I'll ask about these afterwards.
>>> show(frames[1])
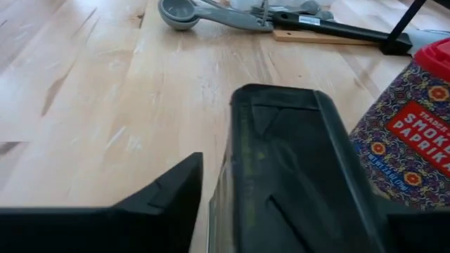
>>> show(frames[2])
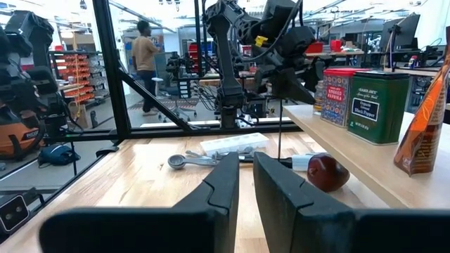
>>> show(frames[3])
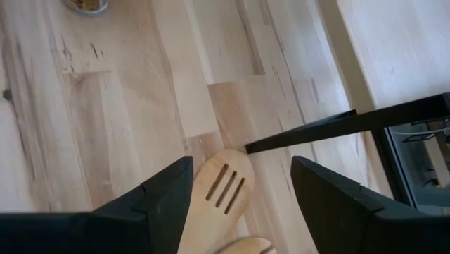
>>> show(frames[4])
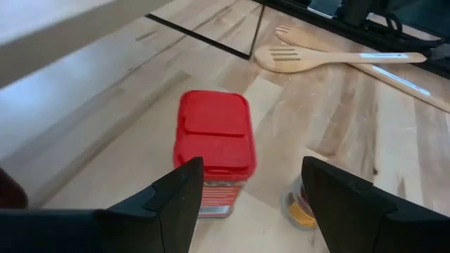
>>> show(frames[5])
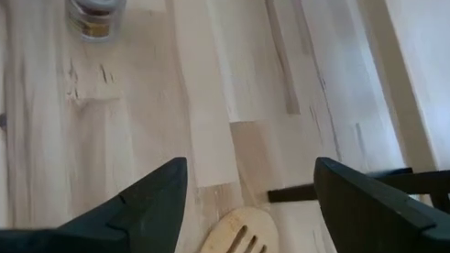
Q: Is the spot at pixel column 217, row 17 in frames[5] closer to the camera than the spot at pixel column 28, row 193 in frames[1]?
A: no
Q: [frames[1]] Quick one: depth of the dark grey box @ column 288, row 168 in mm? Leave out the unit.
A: 52
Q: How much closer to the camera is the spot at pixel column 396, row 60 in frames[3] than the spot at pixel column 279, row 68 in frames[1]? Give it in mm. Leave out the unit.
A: 57
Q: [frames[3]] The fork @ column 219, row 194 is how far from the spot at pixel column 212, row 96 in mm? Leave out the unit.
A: 107
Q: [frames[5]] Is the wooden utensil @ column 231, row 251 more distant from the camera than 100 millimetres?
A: yes
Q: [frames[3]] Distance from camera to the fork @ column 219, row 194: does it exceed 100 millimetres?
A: yes
